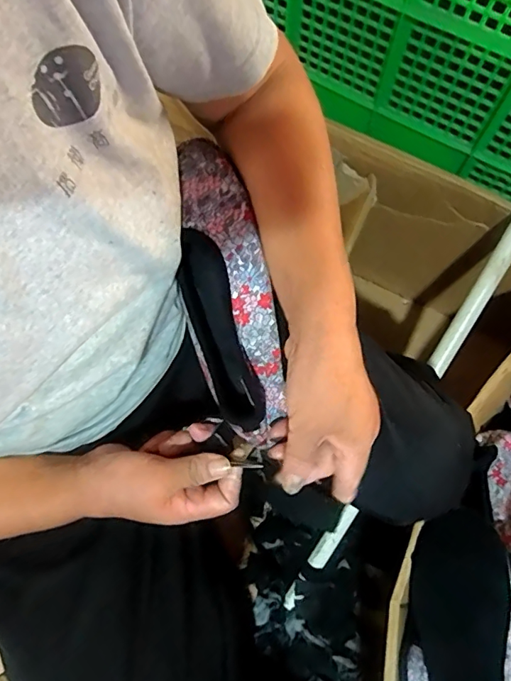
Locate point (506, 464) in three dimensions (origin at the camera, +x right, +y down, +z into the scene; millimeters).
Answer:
(307, 153, 596)

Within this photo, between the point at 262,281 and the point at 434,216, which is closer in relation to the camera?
the point at 262,281

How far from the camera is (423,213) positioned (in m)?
0.686

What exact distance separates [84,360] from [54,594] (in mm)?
184

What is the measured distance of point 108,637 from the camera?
0.372 meters

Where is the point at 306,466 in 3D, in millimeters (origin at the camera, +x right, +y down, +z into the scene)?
(37, 90, 346)

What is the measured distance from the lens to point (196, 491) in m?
0.381

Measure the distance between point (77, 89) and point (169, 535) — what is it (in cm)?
36.5

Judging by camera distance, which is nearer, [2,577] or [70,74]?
[70,74]

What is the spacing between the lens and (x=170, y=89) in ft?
1.081

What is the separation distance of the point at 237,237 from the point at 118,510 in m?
0.225

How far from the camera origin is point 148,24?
0.893 ft

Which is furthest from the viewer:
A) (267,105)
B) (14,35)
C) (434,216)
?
(434,216)

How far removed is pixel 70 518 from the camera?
367mm

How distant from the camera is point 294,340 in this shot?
0.344 meters

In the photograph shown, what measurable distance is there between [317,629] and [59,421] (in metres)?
0.528

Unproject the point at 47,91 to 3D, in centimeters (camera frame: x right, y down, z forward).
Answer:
(-10.4, -12.5, 24.2)

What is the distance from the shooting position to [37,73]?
23.4 centimetres

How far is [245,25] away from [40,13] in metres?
0.141

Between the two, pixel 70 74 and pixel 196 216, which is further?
pixel 196 216

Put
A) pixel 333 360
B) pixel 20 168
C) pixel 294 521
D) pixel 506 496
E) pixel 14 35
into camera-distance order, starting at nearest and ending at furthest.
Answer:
pixel 14 35 → pixel 20 168 → pixel 333 360 → pixel 506 496 → pixel 294 521

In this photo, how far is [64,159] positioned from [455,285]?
0.708 m

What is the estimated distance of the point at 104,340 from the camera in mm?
370
